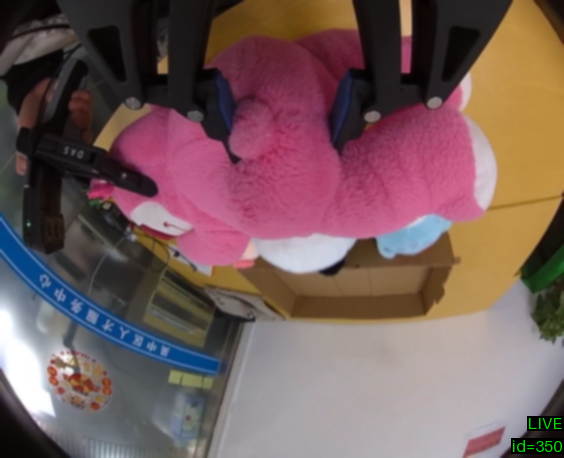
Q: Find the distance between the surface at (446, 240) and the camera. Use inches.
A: The surface at (446, 240) sits about 12.7 in away.
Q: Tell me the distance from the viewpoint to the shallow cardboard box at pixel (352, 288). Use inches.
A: 24.2 in or so.
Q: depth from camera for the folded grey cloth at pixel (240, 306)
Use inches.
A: Estimated at 36.1 in.
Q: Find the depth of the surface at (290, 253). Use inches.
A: Somewhere near 11.9 in.
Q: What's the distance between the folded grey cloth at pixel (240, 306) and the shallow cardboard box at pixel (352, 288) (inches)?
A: It comes to 21.5 in.
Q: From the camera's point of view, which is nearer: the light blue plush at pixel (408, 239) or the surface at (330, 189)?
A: The surface at (330, 189) is closest.
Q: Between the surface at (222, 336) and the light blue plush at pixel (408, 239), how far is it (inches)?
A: That's roughly 49.5 in.
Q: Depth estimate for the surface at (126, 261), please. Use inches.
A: Roughly 28.6 in from the viewpoint.
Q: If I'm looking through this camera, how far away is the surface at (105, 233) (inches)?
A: Close to 25.7 in.
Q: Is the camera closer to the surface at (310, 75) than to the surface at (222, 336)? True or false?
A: true
